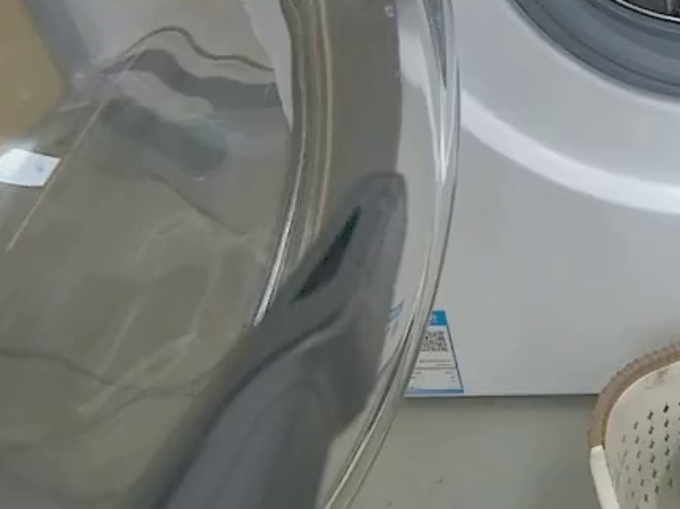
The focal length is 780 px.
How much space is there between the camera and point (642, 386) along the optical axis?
0.512 meters

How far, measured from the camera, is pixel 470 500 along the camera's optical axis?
2.125 feet

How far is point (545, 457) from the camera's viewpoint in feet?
2.138

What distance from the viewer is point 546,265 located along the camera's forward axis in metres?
0.549

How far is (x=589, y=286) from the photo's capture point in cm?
55.2

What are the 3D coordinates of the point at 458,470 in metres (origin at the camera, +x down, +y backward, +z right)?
(0.181, -0.670, 0.099)

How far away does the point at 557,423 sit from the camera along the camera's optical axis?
67.0cm

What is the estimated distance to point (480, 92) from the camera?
1.576ft

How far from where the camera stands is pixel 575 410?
0.671 metres

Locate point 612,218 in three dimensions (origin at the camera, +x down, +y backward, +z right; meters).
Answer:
(-0.021, -0.501, 0.180)

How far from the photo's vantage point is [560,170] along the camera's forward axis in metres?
0.494
